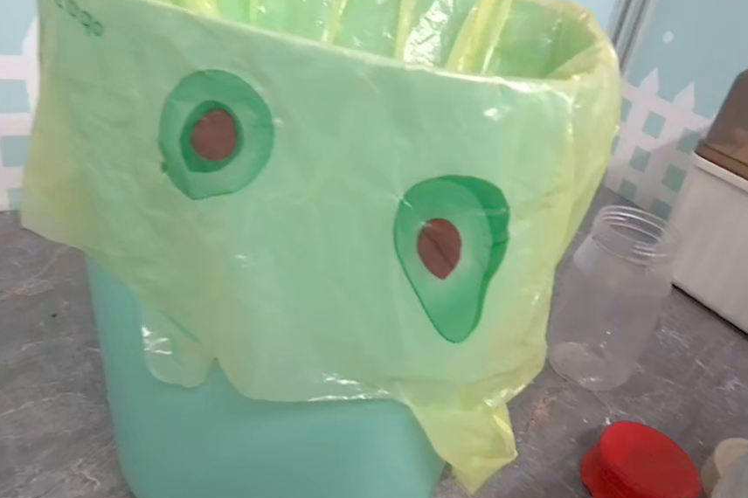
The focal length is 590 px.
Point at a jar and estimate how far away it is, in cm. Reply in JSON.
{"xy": [613, 280], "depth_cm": 43.6}
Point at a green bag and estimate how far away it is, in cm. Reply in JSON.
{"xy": [322, 146], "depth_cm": 17.5}
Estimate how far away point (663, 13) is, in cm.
81.5
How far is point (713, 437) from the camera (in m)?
0.459
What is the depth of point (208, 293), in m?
0.208
